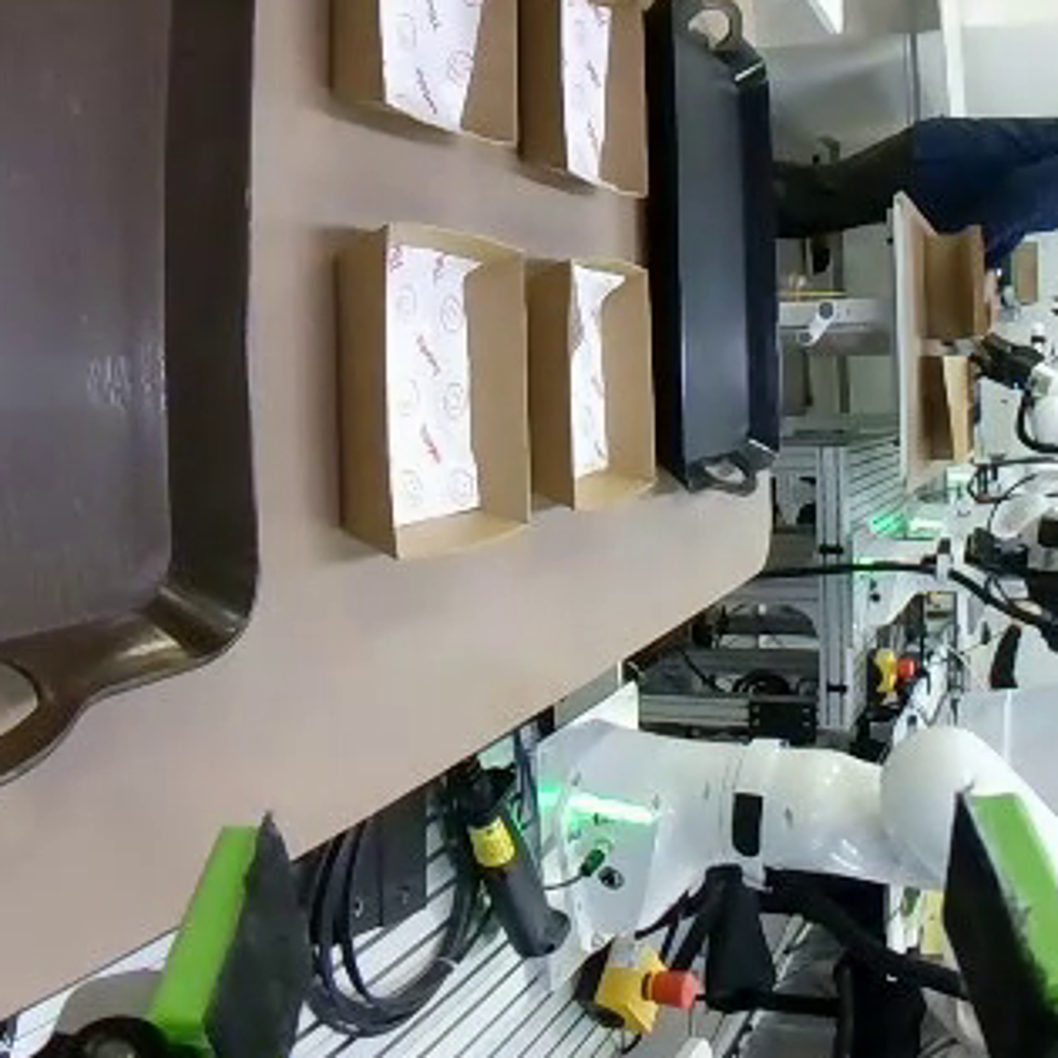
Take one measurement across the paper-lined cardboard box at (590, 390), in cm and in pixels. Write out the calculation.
Real size ≈ 15.3 cm
Edge pixels: (586, 260), (594, 505)
Size in pixels = sqrt((594 - 586)^2 + (505 - 260)^2) = 245 px
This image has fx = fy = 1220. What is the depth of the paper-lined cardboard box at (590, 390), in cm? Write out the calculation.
Depth = focal length * real size / size in pixels = 1220 * 15.3 / 245 = 76.2 cm
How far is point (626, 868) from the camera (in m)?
1.04
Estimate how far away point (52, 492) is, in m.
0.35
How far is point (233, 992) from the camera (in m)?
0.11
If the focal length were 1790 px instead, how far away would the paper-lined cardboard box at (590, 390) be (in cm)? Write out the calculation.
Depth = focal length * real size / size in pixels = 1790 * 15.3 / 245 = 111.8 cm
